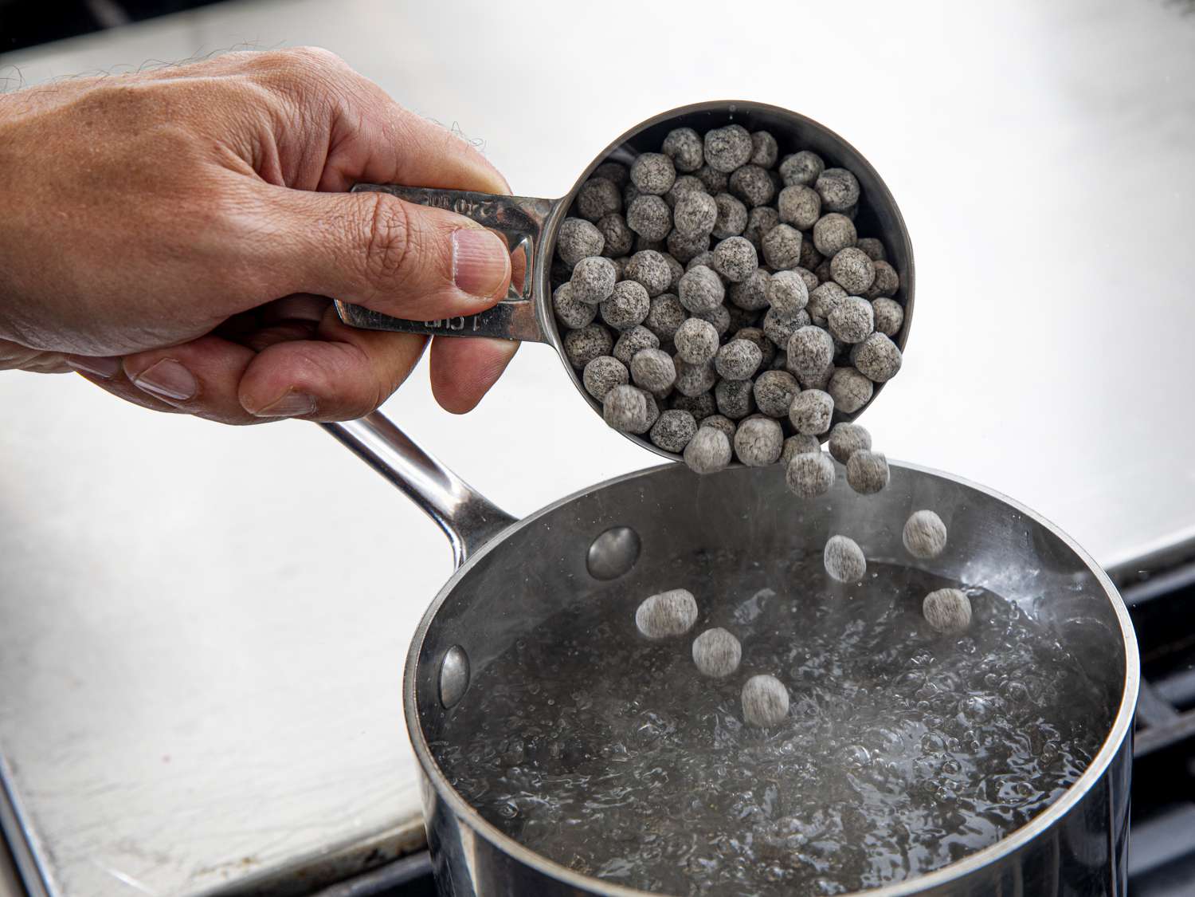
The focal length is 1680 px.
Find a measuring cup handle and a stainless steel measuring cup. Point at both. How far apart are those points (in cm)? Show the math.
Measuring cup handle: at (499, 220), depth ≈ 38.0 cm
Stainless steel measuring cup: at (546, 225), depth ≈ 37.6 cm
Offset across the image ≈ 1.1 cm
Depth offset = 38.0 - 37.6 = 0.4 cm
Straight-line distance = √(offset across the image² + depth offset²) = √(1.1² + 0.4²) = 1.2 cm
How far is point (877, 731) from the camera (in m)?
0.362
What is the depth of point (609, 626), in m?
0.407
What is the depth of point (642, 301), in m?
0.388
